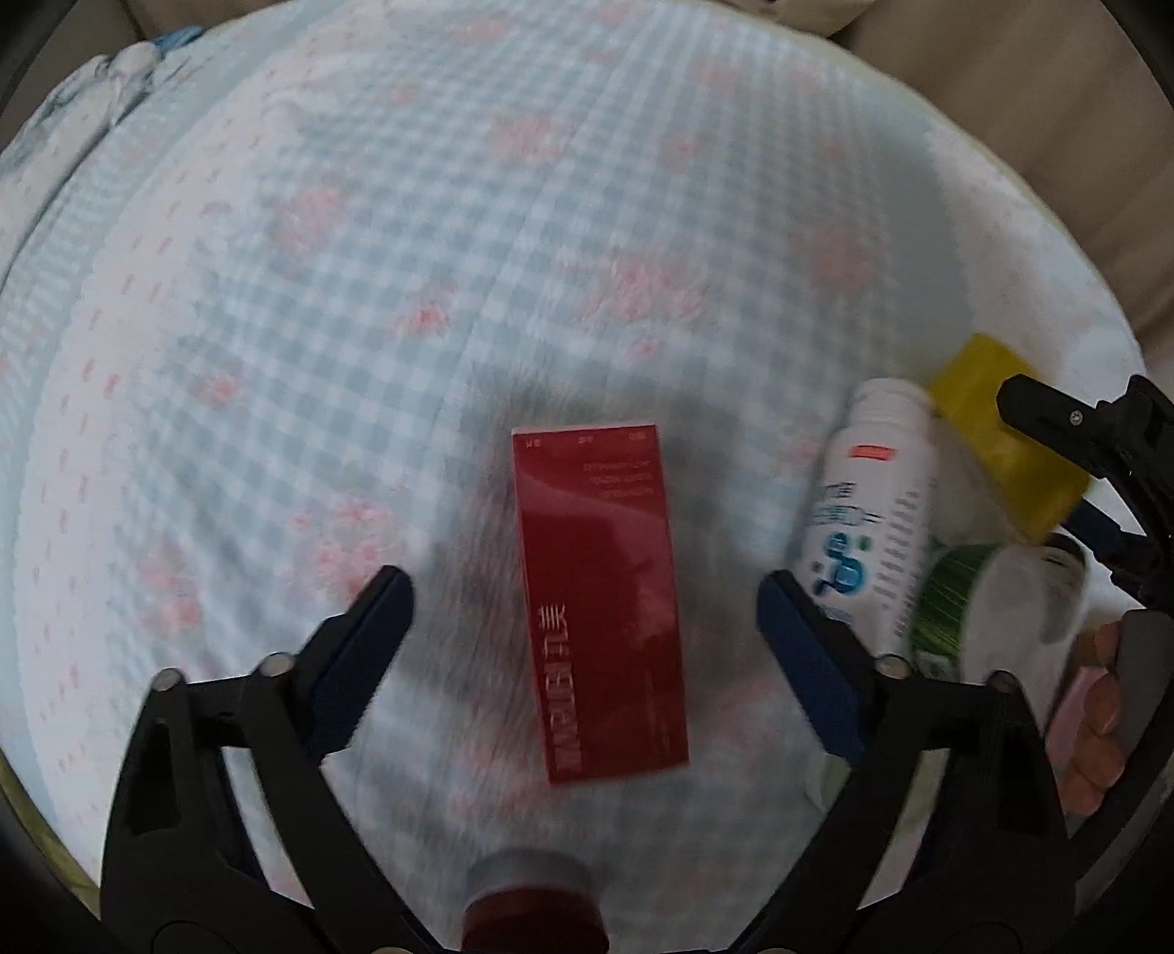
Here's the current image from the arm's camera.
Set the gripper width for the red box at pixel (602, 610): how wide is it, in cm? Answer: 4.0
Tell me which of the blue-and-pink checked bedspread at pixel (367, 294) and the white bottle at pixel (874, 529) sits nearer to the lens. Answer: white bottle
